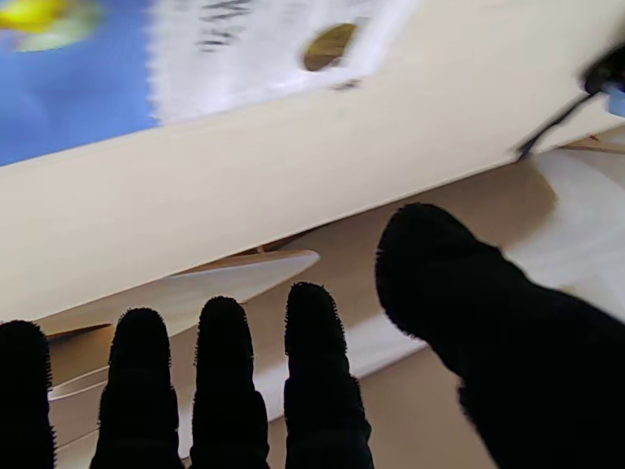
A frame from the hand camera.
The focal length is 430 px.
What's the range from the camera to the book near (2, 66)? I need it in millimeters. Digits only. 123
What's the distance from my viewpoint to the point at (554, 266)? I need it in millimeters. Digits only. 598
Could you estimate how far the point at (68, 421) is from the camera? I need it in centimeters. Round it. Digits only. 44
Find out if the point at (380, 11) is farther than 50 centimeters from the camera no
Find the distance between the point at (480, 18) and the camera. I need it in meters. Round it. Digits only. 0.24
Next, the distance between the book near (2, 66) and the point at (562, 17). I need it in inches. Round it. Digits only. 12
